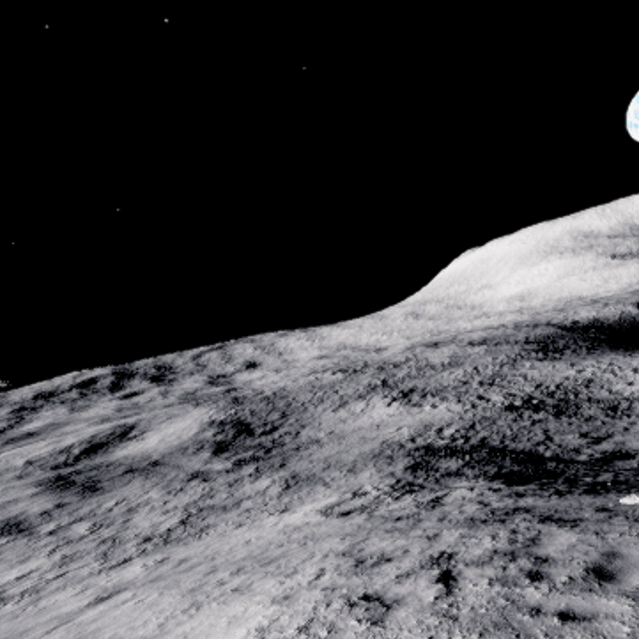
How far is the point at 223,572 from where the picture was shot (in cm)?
1273

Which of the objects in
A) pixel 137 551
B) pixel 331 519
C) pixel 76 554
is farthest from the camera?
pixel 76 554

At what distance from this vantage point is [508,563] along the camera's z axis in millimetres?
6941

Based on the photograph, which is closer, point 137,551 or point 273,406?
point 137,551

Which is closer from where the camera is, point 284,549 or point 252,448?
point 284,549

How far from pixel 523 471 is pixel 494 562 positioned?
53.7 feet

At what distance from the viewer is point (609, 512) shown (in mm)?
9020

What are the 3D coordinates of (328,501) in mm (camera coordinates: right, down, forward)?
(427, 8096, 23825)

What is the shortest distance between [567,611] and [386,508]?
13490 mm

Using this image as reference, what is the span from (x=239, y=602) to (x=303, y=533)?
779 centimetres

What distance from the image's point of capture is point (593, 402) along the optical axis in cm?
4026

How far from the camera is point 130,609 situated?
1148 centimetres

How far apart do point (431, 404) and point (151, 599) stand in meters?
44.0

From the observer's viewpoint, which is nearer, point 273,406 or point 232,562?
point 232,562

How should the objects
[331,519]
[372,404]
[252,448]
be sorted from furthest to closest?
[372,404] → [252,448] → [331,519]

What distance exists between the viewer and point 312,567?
10.3 m

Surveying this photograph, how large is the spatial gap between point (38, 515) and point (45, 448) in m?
42.2

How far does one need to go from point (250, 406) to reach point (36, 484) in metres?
28.1

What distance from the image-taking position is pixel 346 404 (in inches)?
2530

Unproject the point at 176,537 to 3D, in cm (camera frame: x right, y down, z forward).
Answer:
(-596, 933, 2343)

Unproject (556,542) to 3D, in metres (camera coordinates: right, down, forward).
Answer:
(3.40, 3.23, 7.47)

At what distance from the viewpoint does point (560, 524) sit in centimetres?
857

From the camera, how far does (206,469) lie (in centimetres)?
4321
